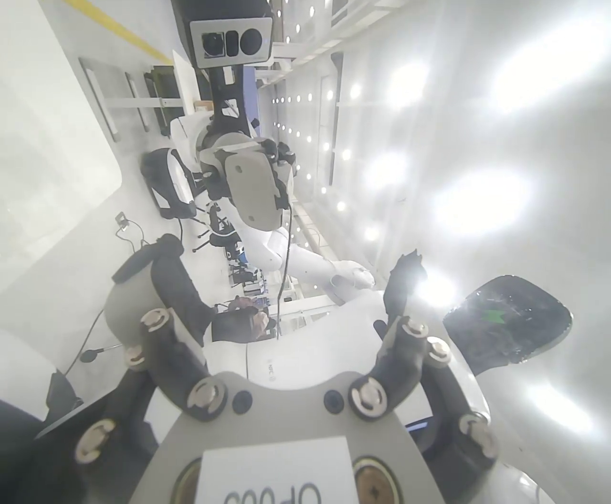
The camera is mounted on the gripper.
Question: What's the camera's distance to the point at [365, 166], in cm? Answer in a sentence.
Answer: From where the picture was taken, the point at [365, 166] is about 513.3 cm away.

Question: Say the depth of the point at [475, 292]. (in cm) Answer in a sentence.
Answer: The distance from the camera to the point at [475, 292] is 53.4 cm.

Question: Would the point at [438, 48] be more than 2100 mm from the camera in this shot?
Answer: yep

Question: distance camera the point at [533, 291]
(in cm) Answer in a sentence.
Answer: The point at [533, 291] appears at a camera distance of 46.2 cm.

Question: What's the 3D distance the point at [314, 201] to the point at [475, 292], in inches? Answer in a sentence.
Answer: The vector from the point at [314, 201] to the point at [475, 292] has a length of 265.4 in.

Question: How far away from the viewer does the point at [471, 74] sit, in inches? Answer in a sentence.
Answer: The point at [471, 74] lies at roughly 126.8 in from the camera.

